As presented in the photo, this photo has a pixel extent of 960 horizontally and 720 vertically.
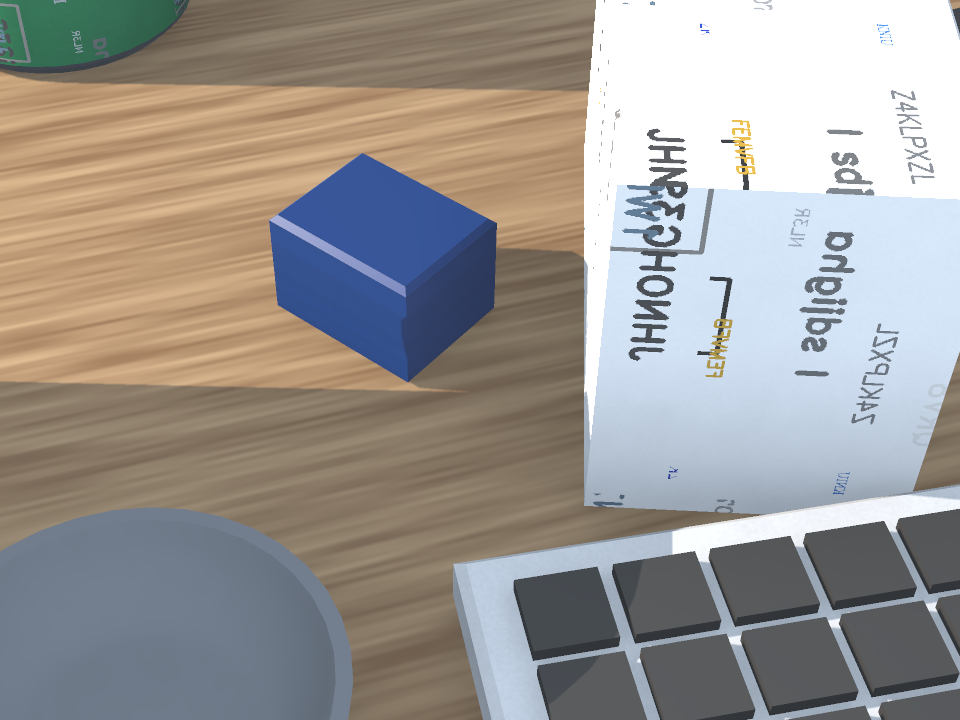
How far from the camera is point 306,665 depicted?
0.281 meters

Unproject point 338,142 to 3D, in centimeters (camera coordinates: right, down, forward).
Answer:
(-3.7, -5.7, 40.8)

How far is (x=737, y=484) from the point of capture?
315mm

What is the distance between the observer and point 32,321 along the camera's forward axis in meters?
0.359

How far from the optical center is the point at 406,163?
0.402m

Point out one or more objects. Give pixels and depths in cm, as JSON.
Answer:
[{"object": "block", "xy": [384, 265], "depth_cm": 33.2}]

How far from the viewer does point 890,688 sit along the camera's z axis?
275 millimetres

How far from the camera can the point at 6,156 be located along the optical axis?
0.401 m

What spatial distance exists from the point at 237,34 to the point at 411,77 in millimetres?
53

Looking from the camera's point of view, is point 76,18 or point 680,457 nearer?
point 680,457

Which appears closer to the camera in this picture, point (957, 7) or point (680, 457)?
point (680, 457)

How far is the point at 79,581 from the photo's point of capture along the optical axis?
29.4cm

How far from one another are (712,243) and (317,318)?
0.114 m

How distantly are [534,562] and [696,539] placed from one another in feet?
0.104

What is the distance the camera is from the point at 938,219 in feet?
0.867

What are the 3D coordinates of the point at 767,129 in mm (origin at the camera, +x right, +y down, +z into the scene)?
(50, -40, 272)

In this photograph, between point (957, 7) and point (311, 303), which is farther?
point (957, 7)
